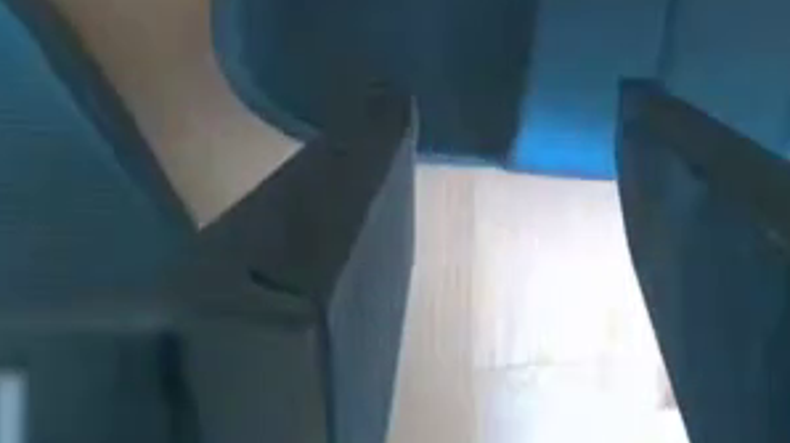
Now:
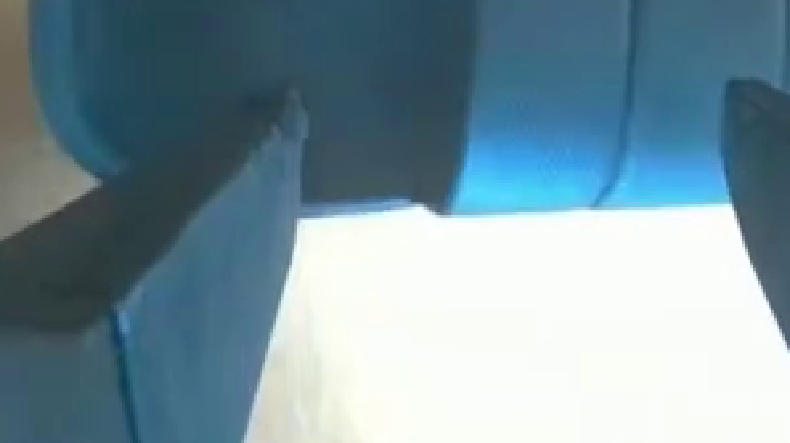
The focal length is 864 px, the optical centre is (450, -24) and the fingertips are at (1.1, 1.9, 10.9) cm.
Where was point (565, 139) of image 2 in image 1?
[603, 123]
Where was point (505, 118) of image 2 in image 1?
[556, 104]
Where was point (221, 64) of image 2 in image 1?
[350, 31]
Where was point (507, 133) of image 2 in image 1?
[557, 116]
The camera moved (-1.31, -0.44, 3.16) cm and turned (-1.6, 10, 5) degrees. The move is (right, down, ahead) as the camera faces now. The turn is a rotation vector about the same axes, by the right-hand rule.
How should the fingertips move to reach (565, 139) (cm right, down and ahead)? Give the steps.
Match in image 1: (603, 123)
Lens distortion: small
Without the rotation = (603, 123) rotated by (1.6, -10, -5) degrees = (461, 89)
Shift in x = 461 - 565 = -104 px
Pixels from centre = 461 - 450 = 11 px
Depth = (focal length · move right - pixels from centre · move ahead) / shift = (864 · (-1.31) - 11 · 3.16) / (-104) = (-1131.84 - 34.76) / (-104) = -1166.6 / (-104) = 11.2 cm
Right of the camera = (x - centre x) · depth / focal length = (565 - 450) · 11.2 / 864 = 1.5 cm
Down from the camera = (y - centre y) · depth / focal length = (139 - (-24)) · 11.2 / 864 = 2.1 cm
From the fingertips = (right, down, depth) - fingertips = (1.5, 2.1, 11.2) - (1.1, 1.9, 10.9) = (0.4, 0.2, 0.3) cm
Would the fingertips close on that exact spot? yes
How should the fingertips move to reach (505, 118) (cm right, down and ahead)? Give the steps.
Match in image 1: (556, 104)
Lens distortion: small
Without the rotation = (556, 104) rotated by (1.6, -10, -5) degrees = (414, 76)
Shift in x = 414 - 505 = -91 px
Pixels from centre = 414 - 450 = -36 px
Depth = (focal length · move right - pixels from centre · move ahead) / shift = (864 · (-1.31) - (-36) · 3.16) / (-91) = (-1131.84 - (-113.76)) / (-91) = -1018.08 / (-91) = 11.2 cm
Right of the camera = (x - centre x) · depth / focal length = (505 - 450) · 11.2 / 864 = 0.7 cm
Down from the camera = (y - centre y) · depth / focal length = (118 - (-24)) · 11.2 / 864 = 1.8 cm
From the fingertips = (right, down, depth) - fingertips = (0.7, 1.8, 11.2) - (1.1, 1.9, 10.9) = (-0.4, -0.1, 0.3) cm
Would the fingertips close on that exact spot? yes
